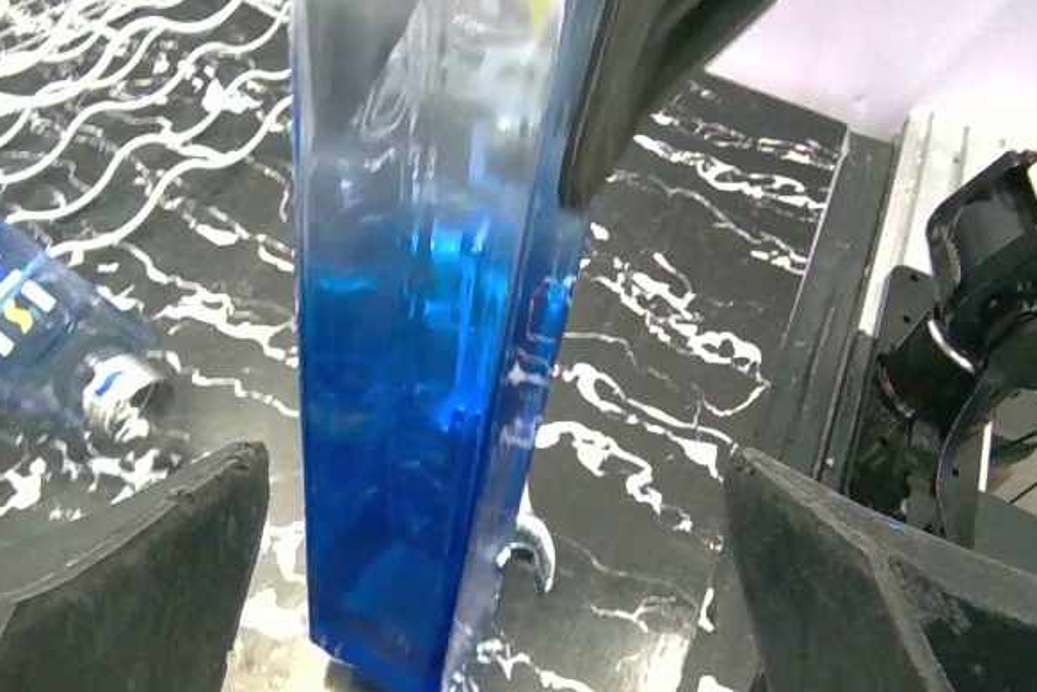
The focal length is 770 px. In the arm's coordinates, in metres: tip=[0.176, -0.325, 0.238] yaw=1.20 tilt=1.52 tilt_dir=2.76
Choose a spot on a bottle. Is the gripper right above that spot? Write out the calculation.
Bottle: at (18, 319)
Going straight down, the gripper lands at: (445, 681)
Gap right in the image ≈ -0.193 m
Gap up in the image ≈ 0.141 m
Image right, in the arm's axes = (cos(yaw), sin(yaw)) = (cos(1.20), sin(1.20)) = (0.362, 0.932)
Image up, in the arm's axes = (-sin(yaw), cos(yaw)) = (-0.932, 0.362)
Move = gap right × image right + gap up × image up = -0.193 × (0.362, 0.932) + 0.141 × (-0.932, 0.362) = (-0.201, -0.129) m
Goal = tip + move = (0.176, -0.325) + (-0.201, -0.129) = (-0.025, -0.454) m
Length of the move = √((-0.201)² + (-0.129)²) = 0.239 m
Lined up (within 0.02 m)? 0.239 ≥ 0.02, so no
